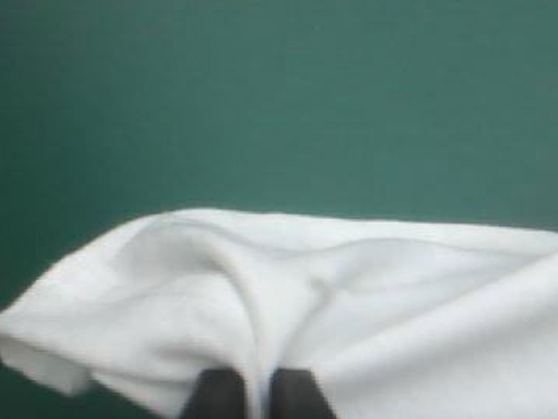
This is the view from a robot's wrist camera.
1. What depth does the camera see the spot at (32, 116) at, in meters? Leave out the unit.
0.25
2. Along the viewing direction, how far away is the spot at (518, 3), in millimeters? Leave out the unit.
250
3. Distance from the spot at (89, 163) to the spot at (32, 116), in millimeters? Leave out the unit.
26
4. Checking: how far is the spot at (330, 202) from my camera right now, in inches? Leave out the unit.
10
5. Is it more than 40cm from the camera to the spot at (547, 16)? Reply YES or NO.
NO
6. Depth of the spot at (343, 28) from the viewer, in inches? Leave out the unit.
10
